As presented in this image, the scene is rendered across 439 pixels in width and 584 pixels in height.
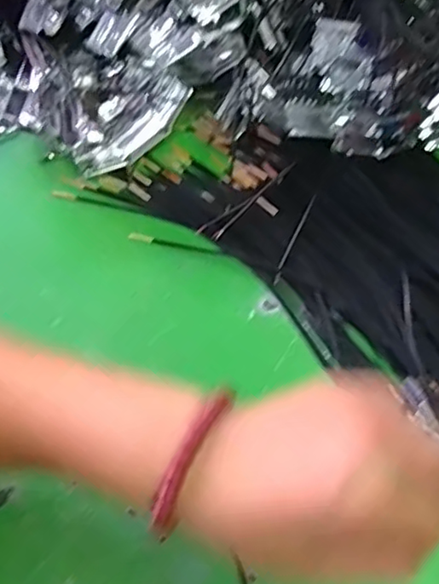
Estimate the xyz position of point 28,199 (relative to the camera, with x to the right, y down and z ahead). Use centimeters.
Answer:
(-13.8, -6.8, 45.2)

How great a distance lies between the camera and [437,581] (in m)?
0.339

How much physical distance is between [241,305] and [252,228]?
0.056 metres

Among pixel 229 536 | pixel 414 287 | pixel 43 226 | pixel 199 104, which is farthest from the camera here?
pixel 199 104

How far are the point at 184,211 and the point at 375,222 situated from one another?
0.452 feet

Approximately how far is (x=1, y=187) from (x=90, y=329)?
134 millimetres

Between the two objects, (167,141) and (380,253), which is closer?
(380,253)

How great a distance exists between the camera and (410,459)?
0.777ft

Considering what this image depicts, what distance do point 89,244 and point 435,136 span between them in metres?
0.259

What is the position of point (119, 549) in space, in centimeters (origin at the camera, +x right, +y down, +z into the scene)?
(-5.6, 14.5, 35.3)

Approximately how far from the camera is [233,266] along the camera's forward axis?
1.383ft

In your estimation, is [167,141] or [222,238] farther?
[167,141]

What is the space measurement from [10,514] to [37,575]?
38 millimetres

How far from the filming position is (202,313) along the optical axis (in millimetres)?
414

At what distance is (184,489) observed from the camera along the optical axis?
0.803 ft

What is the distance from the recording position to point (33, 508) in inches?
14.36

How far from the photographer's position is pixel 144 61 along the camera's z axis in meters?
0.469

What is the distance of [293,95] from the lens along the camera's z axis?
1.433ft

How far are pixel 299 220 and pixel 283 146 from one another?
62mm

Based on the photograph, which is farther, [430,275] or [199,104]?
[199,104]

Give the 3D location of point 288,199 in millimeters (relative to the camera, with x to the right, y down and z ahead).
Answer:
(50, -67, 434)

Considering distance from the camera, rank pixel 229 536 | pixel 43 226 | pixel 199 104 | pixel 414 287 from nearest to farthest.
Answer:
pixel 229 536 → pixel 414 287 → pixel 43 226 → pixel 199 104

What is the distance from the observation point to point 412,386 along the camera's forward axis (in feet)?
1.232
